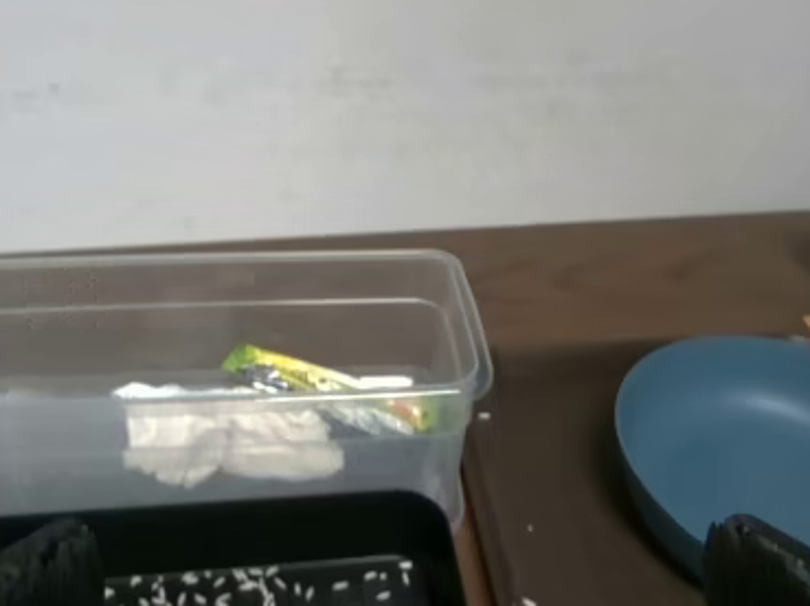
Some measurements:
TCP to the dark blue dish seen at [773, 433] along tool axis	11.6 inches
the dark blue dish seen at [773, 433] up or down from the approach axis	down
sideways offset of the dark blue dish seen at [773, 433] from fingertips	right 9.2 inches
